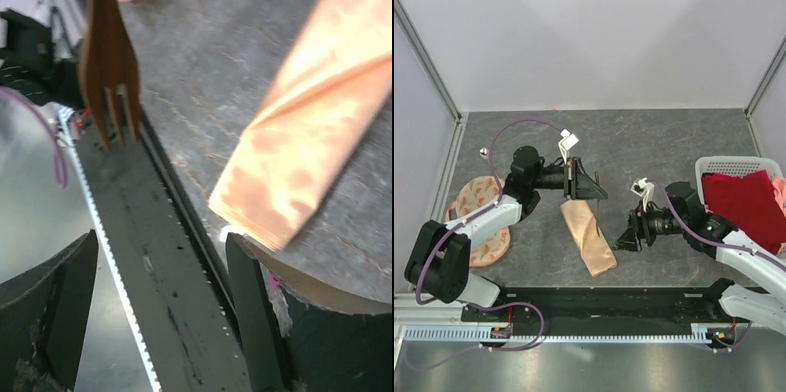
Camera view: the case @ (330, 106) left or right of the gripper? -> right
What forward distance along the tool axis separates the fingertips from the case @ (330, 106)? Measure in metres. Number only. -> 0.138
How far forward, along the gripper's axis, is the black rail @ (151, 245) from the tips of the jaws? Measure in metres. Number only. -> 0.122
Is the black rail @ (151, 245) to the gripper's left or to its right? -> left
